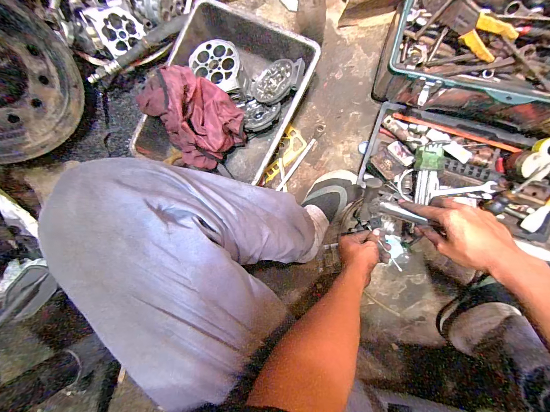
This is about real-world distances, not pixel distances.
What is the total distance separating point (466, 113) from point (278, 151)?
0.421m

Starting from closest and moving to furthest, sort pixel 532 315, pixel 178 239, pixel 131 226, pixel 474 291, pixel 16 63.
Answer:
pixel 131 226, pixel 178 239, pixel 532 315, pixel 474 291, pixel 16 63

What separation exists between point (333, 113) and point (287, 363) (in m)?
0.556

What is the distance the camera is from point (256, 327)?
0.926 feet

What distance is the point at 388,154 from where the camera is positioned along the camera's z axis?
0.580m

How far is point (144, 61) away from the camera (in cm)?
62.5

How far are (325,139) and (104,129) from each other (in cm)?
59.2

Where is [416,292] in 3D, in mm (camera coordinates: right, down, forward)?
(342, 210, 610)

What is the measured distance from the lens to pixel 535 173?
524mm

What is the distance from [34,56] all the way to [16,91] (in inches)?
3.87

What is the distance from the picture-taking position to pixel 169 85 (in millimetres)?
462

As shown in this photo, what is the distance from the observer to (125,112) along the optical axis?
683mm

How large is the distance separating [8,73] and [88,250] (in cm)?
74.7

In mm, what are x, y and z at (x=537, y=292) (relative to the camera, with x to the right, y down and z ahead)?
(308, 101, 295)

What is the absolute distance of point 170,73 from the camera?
456mm

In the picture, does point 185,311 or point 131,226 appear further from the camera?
point 185,311

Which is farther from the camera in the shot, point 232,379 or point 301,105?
point 301,105

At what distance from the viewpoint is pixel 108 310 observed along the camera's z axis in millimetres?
214

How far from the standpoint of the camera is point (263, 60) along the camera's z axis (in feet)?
2.064

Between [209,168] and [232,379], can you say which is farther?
[209,168]

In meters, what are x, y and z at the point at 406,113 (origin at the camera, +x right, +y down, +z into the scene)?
(0.311, -0.219, 0.596)

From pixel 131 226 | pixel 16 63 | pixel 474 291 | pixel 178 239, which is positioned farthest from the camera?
pixel 16 63

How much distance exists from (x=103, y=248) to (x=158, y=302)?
0.065 metres
